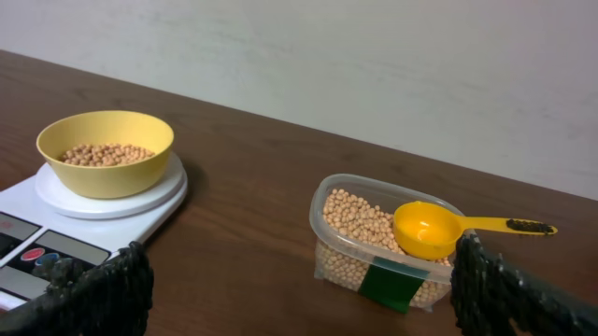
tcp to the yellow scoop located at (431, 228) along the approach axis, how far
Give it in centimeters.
18.6 centimeters
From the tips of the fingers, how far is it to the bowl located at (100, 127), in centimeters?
33.6 centimeters
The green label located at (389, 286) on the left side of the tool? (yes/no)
No
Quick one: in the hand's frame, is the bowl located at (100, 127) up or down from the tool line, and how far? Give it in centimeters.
2.9 centimeters down
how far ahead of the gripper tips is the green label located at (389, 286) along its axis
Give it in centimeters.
12.9 centimeters
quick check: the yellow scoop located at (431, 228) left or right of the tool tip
Right
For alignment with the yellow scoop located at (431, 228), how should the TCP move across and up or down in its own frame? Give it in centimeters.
13.8 centimeters right; 11.6 centimeters down
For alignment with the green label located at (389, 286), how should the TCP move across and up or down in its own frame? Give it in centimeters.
8.2 centimeters right; 13.8 centimeters down
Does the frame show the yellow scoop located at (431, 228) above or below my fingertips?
Above
